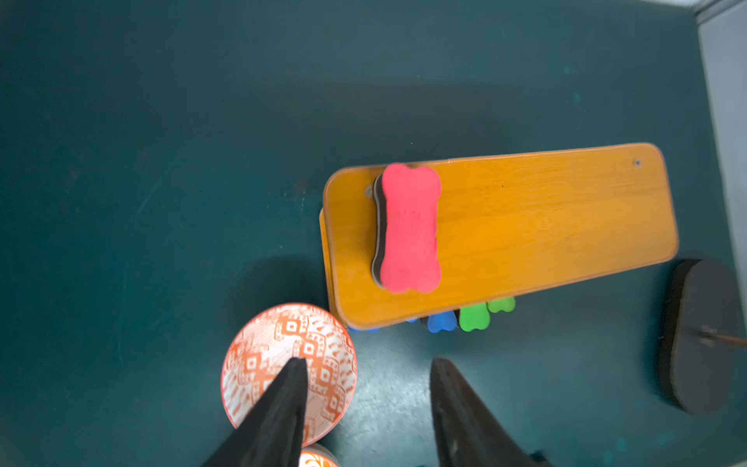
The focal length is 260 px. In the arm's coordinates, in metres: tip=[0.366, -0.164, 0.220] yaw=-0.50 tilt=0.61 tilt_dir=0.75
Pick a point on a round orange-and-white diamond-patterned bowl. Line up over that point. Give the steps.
Round orange-and-white diamond-patterned bowl: pixel (294, 329)
Where the gripper would land: (346, 326)
Gap right in the image ≈ -0.038 m
Gap up in the image ≈ -0.030 m
Image right, in the arm's axes = (cos(yaw), sin(yaw)) = (cos(-0.50), sin(-0.50)) = (0.878, -0.479)
Image up, in the arm's axes = (-sin(yaw), cos(yaw)) = (0.479, 0.878)
Move = gap right · image right + gap up · image up = -0.038 · (0.878, -0.479) + (-0.030) · (0.479, 0.878) = (-0.048, -0.008) m
Target = tip + move = (0.366, -0.164) + (-0.048, -0.008) = (0.318, -0.172) m
Distance to move = √((-0.048)² + (-0.008)²) = 0.049 m
Lined up before the move (within 0.02 m)? 0.049 ≥ 0.02, so no
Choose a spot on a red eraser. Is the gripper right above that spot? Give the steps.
Red eraser: pixel (405, 268)
Where the gripper would land: (346, 326)
Gap right in the image ≈ 0.033 m
Gap up in the image ≈ 0.034 m
Image right, in the arm's axes = (cos(yaw), sin(yaw)) = (cos(-0.50), sin(-0.50)) = (0.878, -0.479)
Image up, in the arm's axes = (-sin(yaw), cos(yaw)) = (0.479, 0.878)
Move = gap right · image right + gap up · image up = 0.033 · (0.878, -0.479) + 0.034 · (0.479, 0.878) = (0.045, 0.014) m
Target = tip + move = (0.366, -0.164) + (0.045, 0.014) = (0.411, -0.150) m
Distance to move = √(0.045² + 0.014²) = 0.047 m
Lined up (within 0.02 m)? 0.047 ≥ 0.02, so no
